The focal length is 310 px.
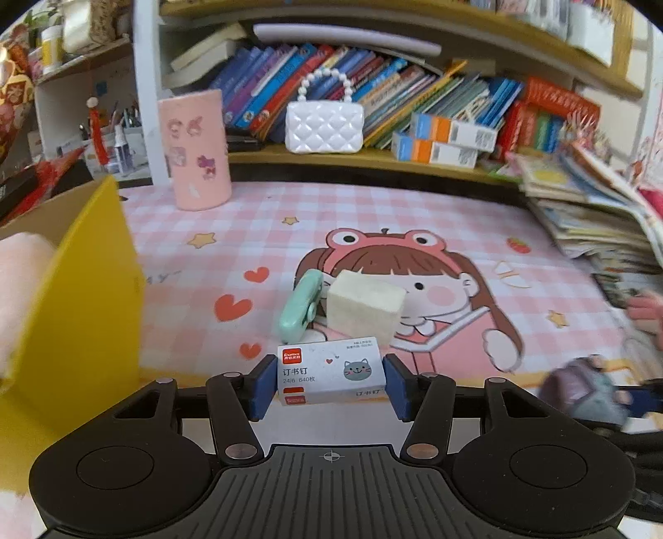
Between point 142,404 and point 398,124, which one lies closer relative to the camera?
point 142,404

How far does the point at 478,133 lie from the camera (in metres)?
0.434

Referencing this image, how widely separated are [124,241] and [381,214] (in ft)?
1.009

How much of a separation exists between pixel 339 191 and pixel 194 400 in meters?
0.409

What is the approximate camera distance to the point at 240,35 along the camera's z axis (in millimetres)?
379

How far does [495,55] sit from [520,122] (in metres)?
0.164

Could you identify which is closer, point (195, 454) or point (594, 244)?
point (195, 454)

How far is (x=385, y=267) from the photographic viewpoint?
0.310 meters

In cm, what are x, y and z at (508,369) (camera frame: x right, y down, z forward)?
(14.1, 6.8, 21.5)

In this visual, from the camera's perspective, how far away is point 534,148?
52.6 cm

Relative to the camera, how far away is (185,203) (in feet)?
1.261

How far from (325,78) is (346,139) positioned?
0.114 meters

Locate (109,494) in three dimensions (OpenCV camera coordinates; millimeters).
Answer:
(-43, 40, 37)

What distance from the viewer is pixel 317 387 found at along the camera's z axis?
125 millimetres

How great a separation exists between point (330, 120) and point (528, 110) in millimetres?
414

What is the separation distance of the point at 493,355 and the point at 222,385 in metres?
0.216

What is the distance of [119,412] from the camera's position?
0.067m

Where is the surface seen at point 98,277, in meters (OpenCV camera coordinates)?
(-0.151, -0.005, 0.157)

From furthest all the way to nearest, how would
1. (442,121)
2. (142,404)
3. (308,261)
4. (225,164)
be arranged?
(442,121), (225,164), (308,261), (142,404)

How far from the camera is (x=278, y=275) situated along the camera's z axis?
0.959 ft

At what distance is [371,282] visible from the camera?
0.227 metres

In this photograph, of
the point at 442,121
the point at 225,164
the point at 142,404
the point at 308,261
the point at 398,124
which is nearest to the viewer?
the point at 142,404

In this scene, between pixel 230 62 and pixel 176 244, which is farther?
pixel 230 62
